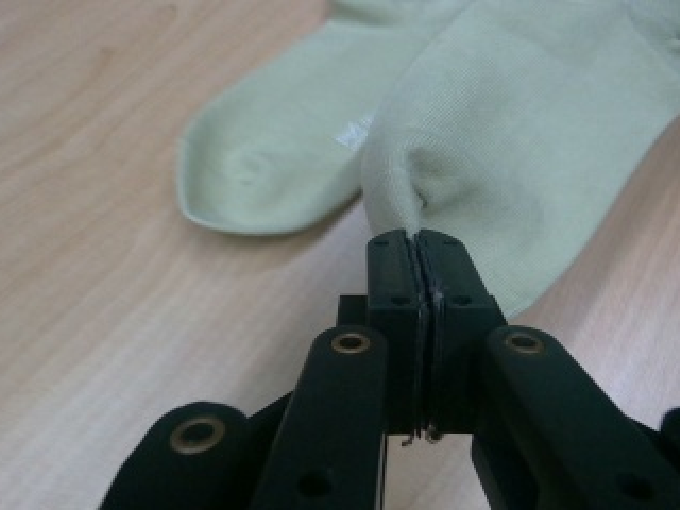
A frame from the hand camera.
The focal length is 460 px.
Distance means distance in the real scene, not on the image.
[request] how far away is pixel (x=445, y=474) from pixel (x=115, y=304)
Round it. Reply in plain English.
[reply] It comes to 13 centimetres.
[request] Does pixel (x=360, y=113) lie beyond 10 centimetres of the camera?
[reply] Yep.
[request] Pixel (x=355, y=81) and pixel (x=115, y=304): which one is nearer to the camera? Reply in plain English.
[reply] Pixel (x=115, y=304), I think.
